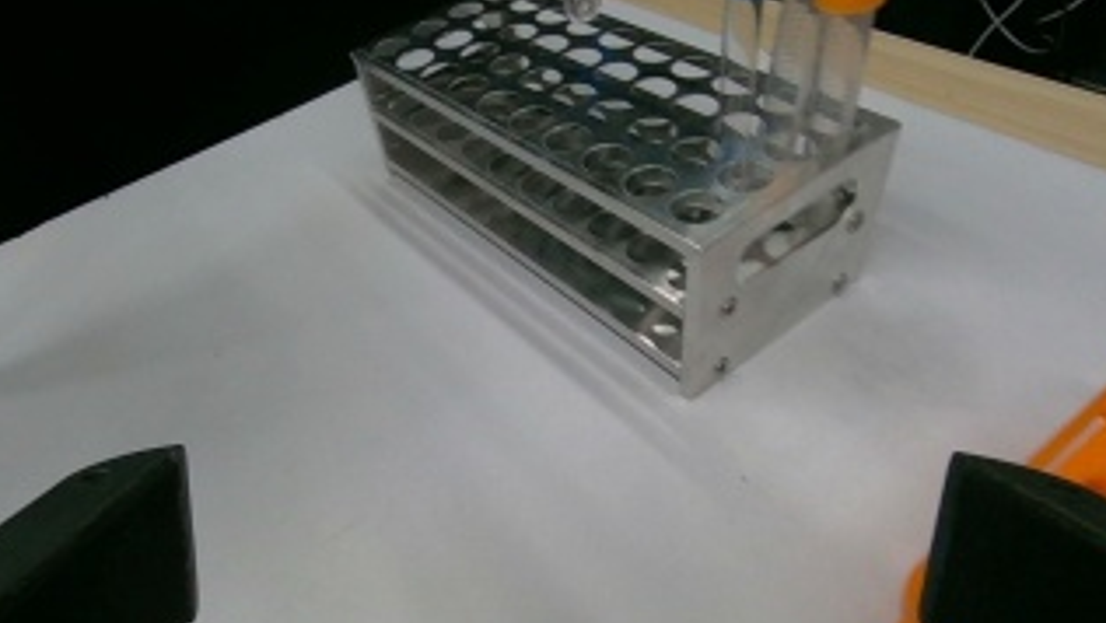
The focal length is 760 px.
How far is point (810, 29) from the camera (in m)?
0.260
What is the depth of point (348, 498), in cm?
29.9
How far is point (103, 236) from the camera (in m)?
0.456
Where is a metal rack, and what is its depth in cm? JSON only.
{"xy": [544, 113], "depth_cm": 32.0}
